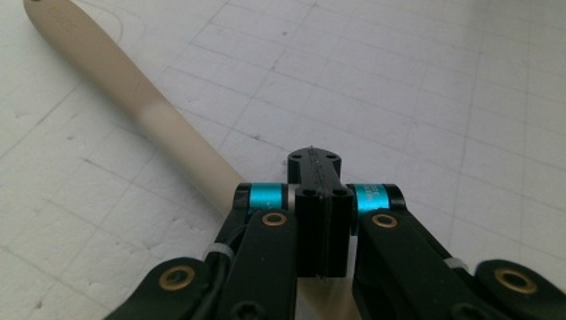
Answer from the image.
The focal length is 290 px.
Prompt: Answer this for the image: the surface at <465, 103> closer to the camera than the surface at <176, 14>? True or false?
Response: True

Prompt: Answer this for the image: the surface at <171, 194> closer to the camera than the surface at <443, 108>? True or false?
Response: True

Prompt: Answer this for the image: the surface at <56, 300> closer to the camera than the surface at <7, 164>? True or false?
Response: True

